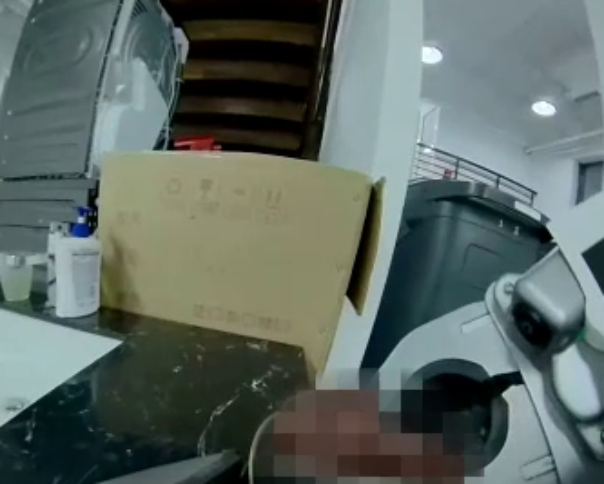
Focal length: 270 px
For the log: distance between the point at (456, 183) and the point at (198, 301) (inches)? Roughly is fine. 33in
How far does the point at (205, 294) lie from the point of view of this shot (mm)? 507mm
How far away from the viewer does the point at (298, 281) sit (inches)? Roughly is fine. 20in
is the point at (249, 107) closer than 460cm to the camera yes
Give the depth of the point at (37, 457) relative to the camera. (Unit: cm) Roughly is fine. 10cm
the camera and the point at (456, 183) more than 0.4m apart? yes
